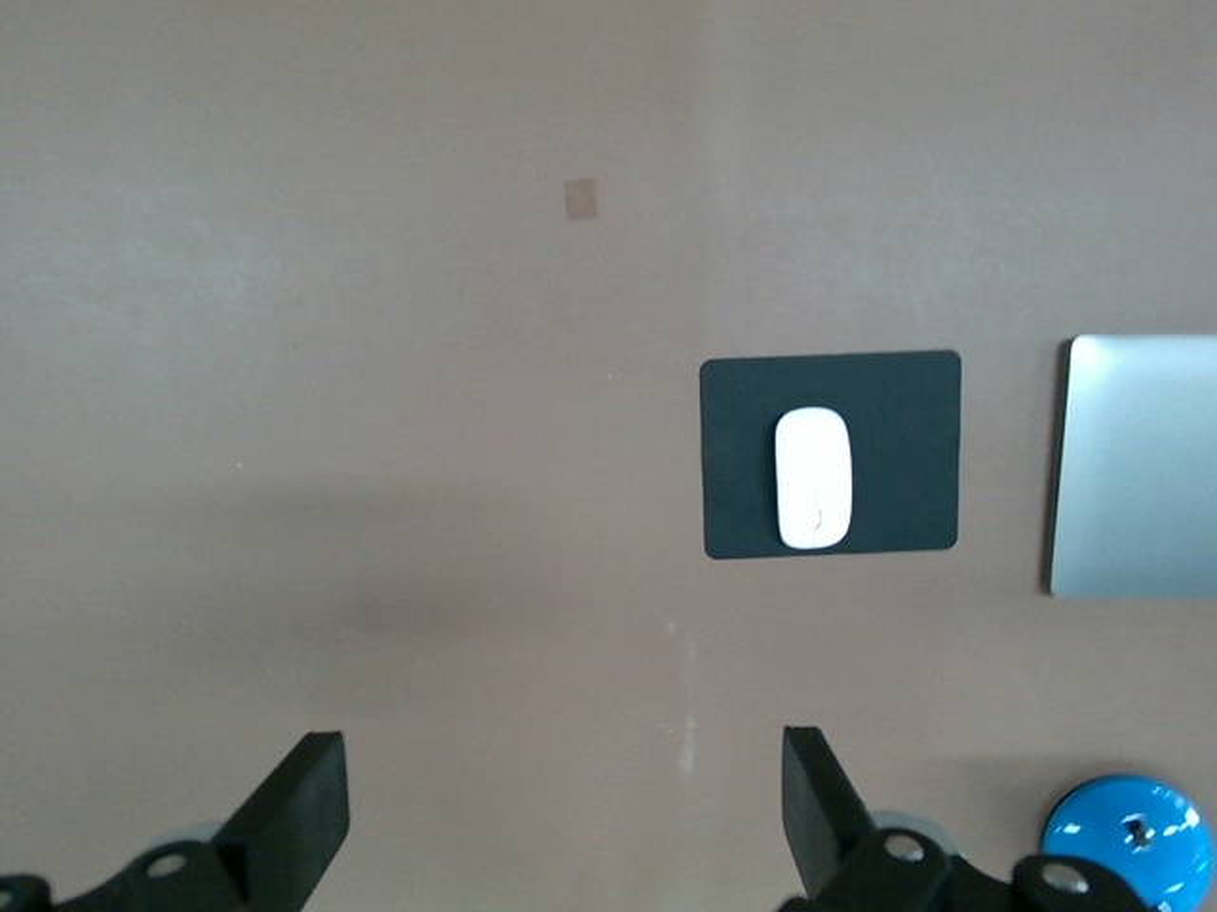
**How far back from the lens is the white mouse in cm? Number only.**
58.2

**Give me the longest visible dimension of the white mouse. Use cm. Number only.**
11.4

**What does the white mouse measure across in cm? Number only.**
5.9

